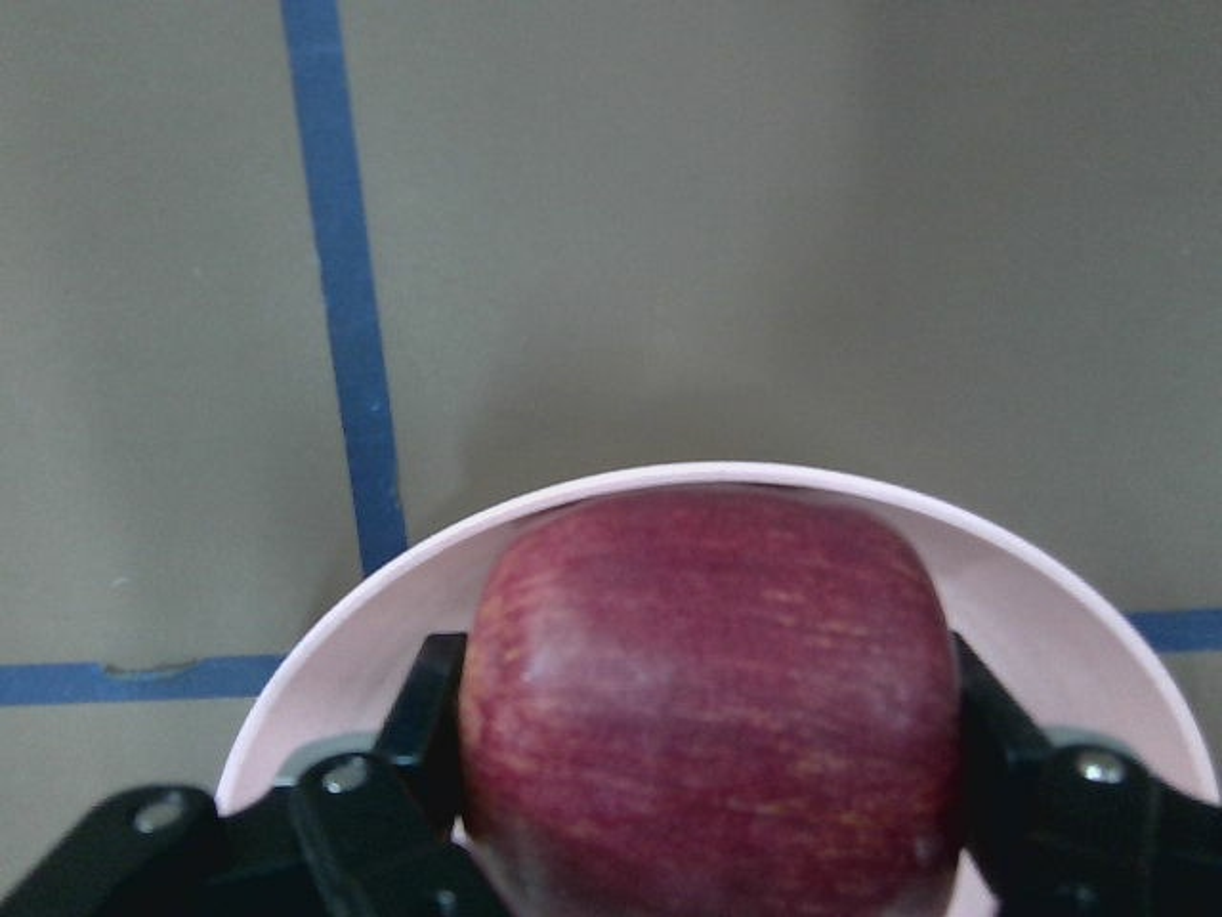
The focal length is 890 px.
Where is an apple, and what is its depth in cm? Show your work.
Location: (711, 688)
Opposite edges: (459, 701), (957, 701)
Size in pixels = 957 − 459 = 498 px
True size ≈ 6.8 cm
Distance from the camera = focal length × true size ÷ size in pixels = 890 × 6.8 ÷ 498 = 12.2 cm
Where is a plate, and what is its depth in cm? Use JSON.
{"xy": [1066, 654], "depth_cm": 16.9}
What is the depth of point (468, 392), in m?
0.173
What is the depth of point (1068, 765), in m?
0.106
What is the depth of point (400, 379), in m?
0.173
